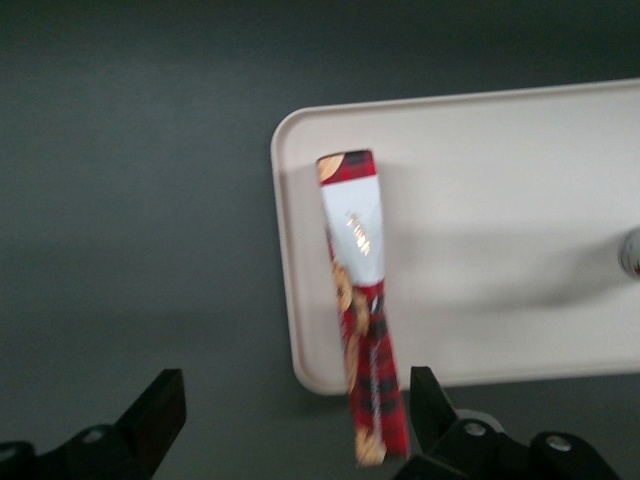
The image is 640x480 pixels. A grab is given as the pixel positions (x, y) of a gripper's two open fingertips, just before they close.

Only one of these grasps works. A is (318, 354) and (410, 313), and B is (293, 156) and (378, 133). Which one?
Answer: A

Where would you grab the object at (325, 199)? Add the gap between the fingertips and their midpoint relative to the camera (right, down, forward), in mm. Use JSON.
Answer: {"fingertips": [[325, 308], [395, 299]], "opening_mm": 55, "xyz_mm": [29, 46, 302]}

